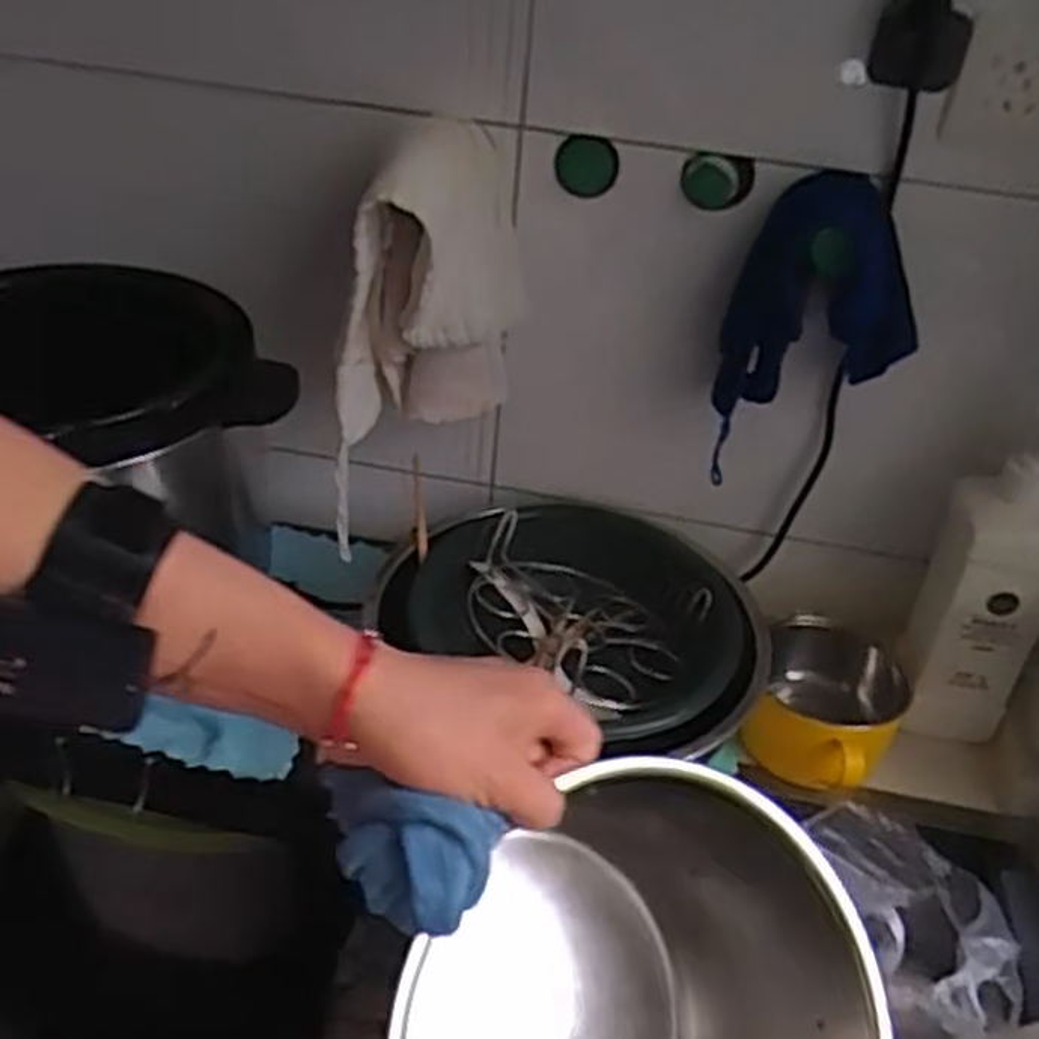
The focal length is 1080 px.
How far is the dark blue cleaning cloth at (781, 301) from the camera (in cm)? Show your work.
Opposite edges: (851, 172), (851, 384)
Physical span: about 14.6 cm
Span in pixels = 384 - 172 = 212 px
Distance = focal length * physical span / span in pixels = 1080 * 14.6 / 212 = 74.4 cm
